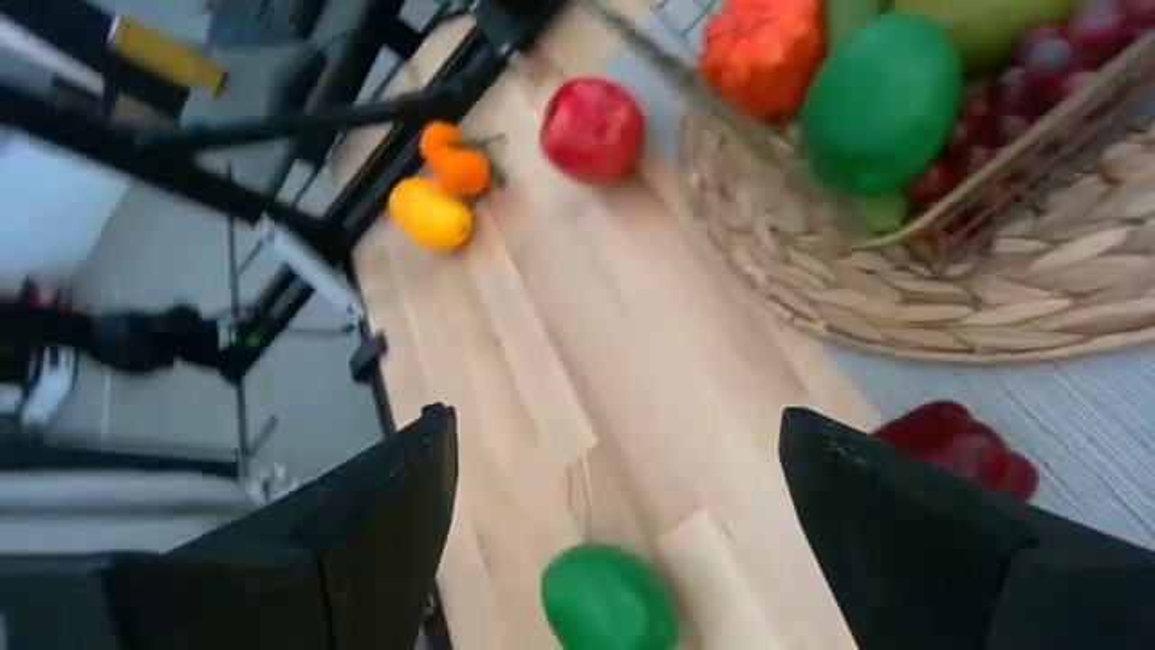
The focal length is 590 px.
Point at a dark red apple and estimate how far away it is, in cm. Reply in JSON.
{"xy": [596, 120], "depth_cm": 42.3}
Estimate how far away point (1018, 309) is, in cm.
28.0
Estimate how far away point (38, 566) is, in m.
0.034
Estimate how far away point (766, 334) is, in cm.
36.7
